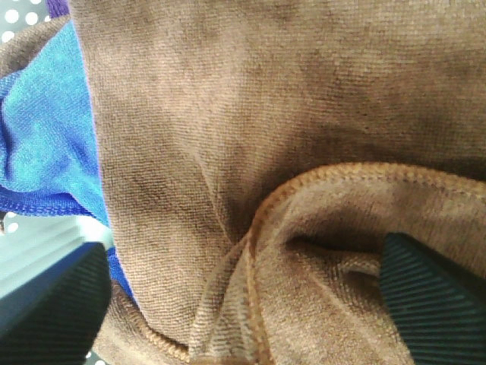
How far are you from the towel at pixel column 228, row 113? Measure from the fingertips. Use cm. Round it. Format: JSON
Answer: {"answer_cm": 6}
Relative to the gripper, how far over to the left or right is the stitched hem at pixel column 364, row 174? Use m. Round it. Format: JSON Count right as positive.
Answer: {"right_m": 0.04}
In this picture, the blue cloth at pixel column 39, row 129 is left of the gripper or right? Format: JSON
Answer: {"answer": "left"}
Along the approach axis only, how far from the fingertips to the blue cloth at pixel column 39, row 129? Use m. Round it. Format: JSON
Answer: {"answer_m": 0.07}
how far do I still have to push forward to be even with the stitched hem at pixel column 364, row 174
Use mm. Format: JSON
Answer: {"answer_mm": 11}
